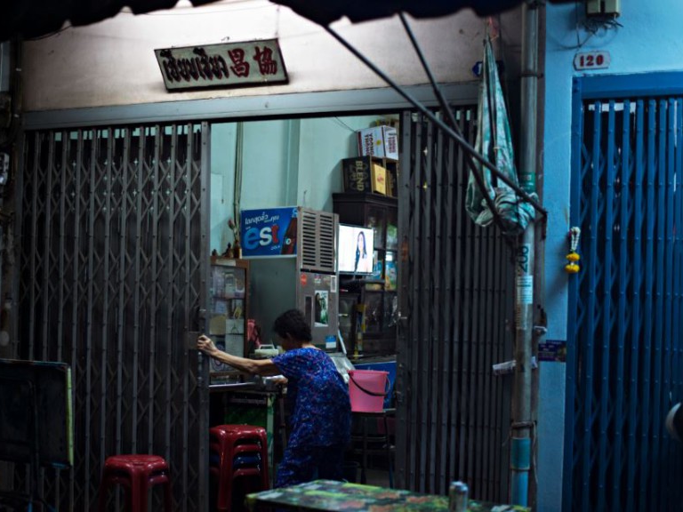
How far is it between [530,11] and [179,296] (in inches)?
124

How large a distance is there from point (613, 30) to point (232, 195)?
561 cm

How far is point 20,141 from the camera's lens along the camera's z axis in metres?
7.49

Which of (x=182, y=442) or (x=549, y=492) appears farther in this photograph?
(x=182, y=442)

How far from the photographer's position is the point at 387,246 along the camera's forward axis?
41.9 feet

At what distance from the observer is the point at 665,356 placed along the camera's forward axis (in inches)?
215

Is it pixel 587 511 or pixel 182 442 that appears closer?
pixel 587 511

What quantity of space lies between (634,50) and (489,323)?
1844 mm

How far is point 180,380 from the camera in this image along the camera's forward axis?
6809 millimetres

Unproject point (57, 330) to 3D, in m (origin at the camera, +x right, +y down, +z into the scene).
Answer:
(-2.20, 0.58, 7.28)

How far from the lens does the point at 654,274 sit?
551cm

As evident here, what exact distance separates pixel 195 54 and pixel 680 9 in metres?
3.27

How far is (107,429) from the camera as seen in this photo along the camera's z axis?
7.02 m

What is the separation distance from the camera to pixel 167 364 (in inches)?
270

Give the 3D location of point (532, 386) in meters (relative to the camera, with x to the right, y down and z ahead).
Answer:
(1.12, 0.77, 5.55)

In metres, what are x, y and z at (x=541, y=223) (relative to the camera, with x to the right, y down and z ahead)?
(1.18, -0.19, 5.59)

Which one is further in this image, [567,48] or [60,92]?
[60,92]

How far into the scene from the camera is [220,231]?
1017 centimetres

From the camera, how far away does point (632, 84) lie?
18.2 ft

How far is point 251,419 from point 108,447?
4.55 ft

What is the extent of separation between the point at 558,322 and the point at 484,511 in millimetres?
1915
